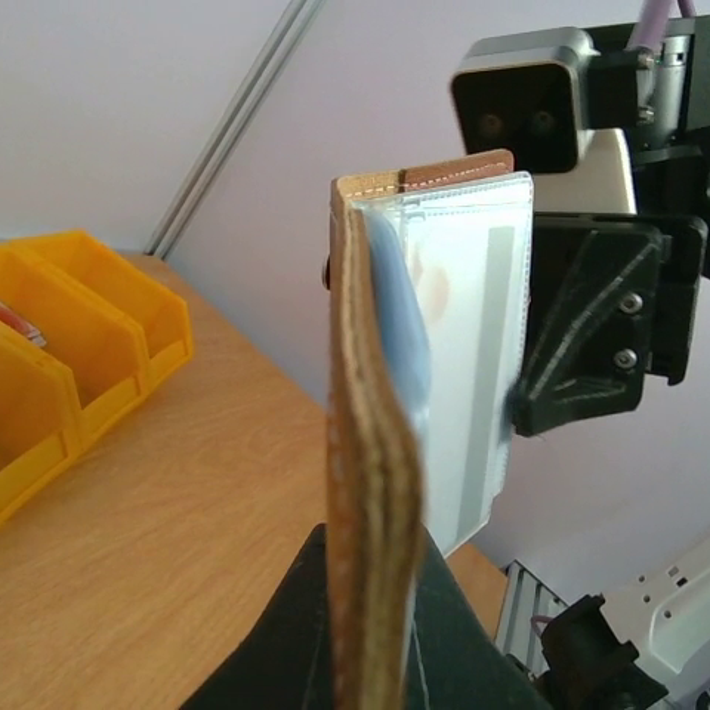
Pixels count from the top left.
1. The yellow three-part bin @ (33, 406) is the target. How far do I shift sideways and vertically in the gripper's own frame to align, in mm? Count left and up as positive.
[244, -144]
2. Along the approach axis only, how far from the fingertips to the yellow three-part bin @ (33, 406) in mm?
280
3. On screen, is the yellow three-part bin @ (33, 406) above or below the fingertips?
above
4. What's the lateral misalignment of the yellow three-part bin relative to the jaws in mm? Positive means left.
244
